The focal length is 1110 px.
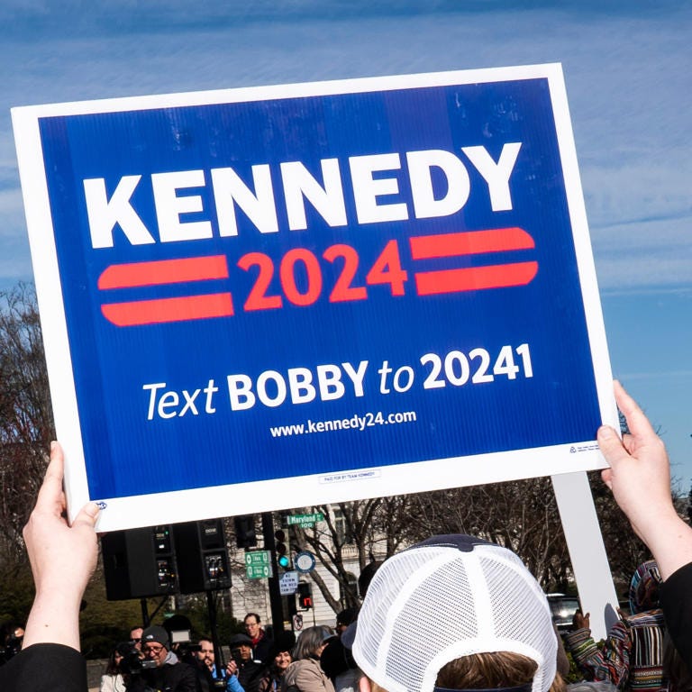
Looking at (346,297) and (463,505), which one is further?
(463,505)

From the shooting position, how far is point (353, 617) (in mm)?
7250

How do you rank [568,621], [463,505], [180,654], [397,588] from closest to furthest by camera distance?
[397,588], [180,654], [568,621], [463,505]

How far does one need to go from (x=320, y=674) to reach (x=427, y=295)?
6.28m

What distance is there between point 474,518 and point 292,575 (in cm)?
1525

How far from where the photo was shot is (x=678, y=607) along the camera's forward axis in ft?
5.87

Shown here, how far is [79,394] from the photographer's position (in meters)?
3.35

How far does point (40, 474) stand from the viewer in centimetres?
4641

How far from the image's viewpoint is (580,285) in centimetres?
367

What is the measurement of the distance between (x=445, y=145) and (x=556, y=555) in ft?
112

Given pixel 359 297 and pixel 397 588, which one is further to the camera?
pixel 359 297

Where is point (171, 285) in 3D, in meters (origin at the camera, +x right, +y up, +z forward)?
(-0.54, 0.19, 3.45)

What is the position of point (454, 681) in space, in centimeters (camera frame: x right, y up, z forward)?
(15, -45, 150)

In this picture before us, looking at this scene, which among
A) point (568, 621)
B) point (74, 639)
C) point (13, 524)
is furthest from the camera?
point (13, 524)

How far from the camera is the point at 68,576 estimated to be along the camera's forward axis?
2174 mm

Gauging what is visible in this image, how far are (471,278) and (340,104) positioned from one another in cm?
72

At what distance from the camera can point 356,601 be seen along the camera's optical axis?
33.5 meters

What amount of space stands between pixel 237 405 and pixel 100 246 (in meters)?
0.65

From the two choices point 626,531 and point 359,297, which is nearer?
point 359,297

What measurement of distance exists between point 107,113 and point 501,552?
2361 millimetres

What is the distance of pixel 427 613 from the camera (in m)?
1.53

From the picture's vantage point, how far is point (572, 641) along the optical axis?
560 cm

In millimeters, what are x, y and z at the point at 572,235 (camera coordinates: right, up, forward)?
(757, 369, 3695)
